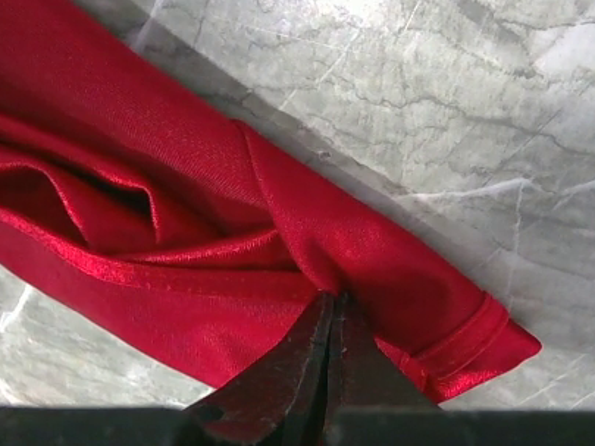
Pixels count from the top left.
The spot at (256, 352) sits 0.168 metres from the camera.
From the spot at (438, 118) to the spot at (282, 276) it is 0.057 metres.
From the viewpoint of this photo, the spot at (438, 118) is 0.119 metres away.
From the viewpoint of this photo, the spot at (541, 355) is 0.145 metres away.
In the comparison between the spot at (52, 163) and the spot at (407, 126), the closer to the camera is the spot at (407, 126).
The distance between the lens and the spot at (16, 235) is 0.171 metres.
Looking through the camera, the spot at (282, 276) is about 0.149 metres away.
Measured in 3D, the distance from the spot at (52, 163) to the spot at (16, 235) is 0.030 metres.
